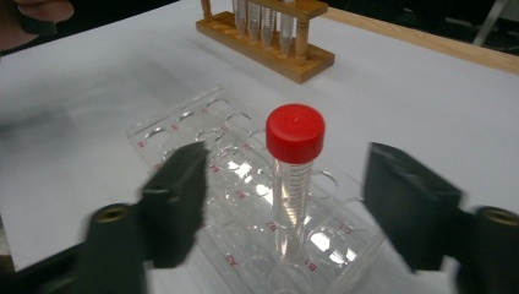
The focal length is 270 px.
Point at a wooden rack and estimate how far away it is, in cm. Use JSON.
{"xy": [309, 59], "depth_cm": 34.3}
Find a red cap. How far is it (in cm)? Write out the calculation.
Pixel: (294, 120)
Edge pixels: (295, 104), (295, 163)
Apparent size = 163 - 104 = 59 px
Real size: about 2.2 cm
Depth = focal length * real size / apparent size = 270 * 2.2 / 59 = 10.1 cm
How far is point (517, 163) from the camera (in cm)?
23.0
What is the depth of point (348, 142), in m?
0.258
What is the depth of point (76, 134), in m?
0.289
